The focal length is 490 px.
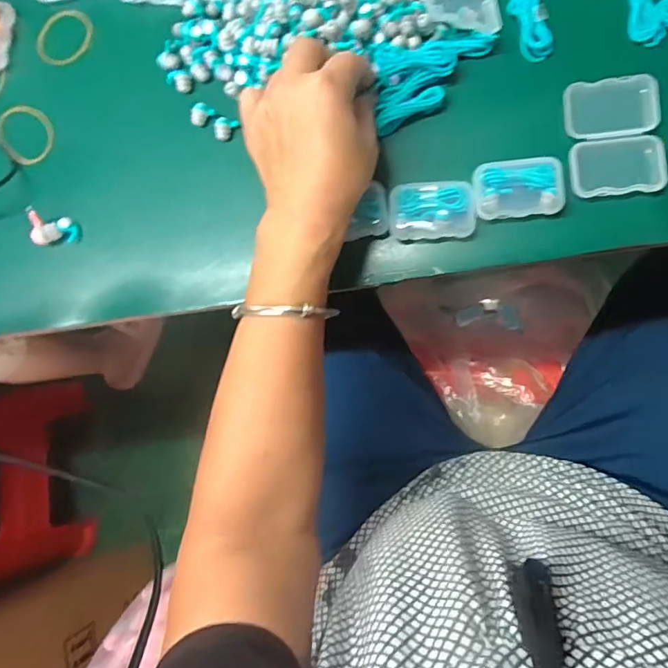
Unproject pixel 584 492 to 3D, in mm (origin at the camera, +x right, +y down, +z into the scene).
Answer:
(195, 120, 358)

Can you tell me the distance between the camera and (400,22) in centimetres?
30.4

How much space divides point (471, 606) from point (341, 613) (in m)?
0.077

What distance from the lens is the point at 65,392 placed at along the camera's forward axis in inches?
44.05

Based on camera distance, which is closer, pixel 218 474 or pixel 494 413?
pixel 218 474

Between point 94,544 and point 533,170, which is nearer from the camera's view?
point 533,170

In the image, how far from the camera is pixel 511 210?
0.295 metres

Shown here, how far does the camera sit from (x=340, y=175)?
0.273 metres

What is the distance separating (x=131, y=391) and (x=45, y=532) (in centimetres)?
31.6

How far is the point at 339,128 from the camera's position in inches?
10.56

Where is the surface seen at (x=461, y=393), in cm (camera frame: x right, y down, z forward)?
(14.2, 6.1, 51.5)

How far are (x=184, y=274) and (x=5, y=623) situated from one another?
1.168m

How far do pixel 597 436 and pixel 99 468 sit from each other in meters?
1.101

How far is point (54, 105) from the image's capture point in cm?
39.4

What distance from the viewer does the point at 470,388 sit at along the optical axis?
1.694ft

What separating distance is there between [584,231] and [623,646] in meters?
0.232

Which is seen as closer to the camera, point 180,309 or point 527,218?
point 527,218

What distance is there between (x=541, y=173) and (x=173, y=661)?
323 millimetres

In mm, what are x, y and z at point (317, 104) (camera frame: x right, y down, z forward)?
(-7, -128, 263)

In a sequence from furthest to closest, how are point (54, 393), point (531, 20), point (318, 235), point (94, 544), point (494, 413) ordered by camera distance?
point (94, 544) > point (54, 393) > point (494, 413) > point (531, 20) > point (318, 235)

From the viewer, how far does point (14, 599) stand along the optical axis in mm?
1168

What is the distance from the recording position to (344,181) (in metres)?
0.276

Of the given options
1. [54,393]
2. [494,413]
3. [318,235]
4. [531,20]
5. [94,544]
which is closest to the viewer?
[318,235]
